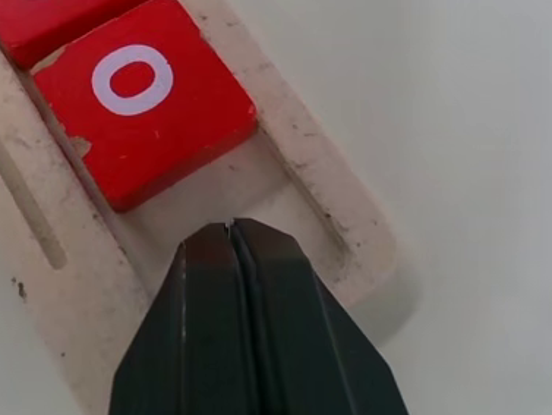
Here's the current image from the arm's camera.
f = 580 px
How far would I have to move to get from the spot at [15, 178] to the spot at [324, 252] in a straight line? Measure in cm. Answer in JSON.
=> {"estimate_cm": 5.9}
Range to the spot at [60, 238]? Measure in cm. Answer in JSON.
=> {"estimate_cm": 9.9}
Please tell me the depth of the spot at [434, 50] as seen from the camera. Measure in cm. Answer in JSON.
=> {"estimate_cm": 12.9}
